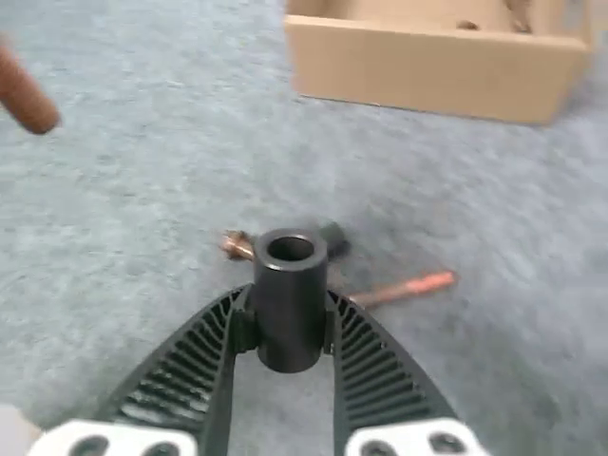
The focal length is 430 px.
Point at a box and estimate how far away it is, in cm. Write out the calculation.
Pixel: (387, 52)
Endpoints: (292, 61), (588, 61)
Span in the image = 588 - 292 = 296 px
Real span ≈ 18.8 cm
Distance from the camera = focal length * real span / span in the image = 430 * 18.8 / 296 = 27.3 cm
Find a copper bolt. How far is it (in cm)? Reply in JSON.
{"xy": [24, 99], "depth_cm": 11.8}
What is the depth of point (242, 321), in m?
0.118
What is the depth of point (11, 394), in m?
0.255
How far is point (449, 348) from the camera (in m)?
0.240
